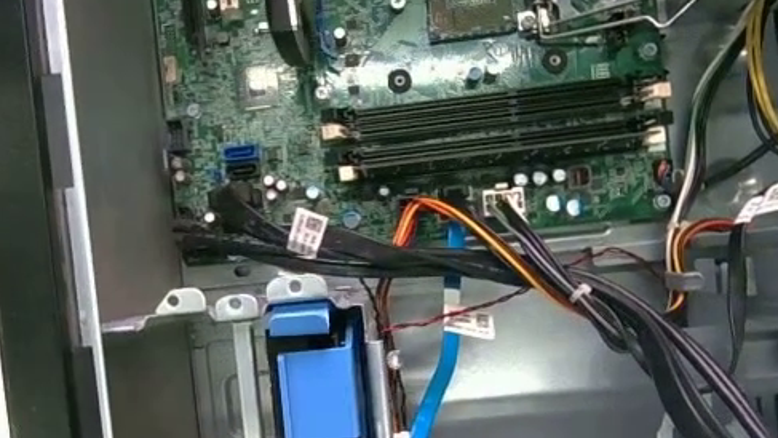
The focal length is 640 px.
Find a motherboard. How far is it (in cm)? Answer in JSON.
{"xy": [368, 56], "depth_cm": 31.8}
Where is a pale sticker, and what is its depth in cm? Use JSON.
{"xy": [307, 224], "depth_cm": 25.0}
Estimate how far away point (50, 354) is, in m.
0.174
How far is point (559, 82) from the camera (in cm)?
30.6
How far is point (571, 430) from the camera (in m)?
0.331
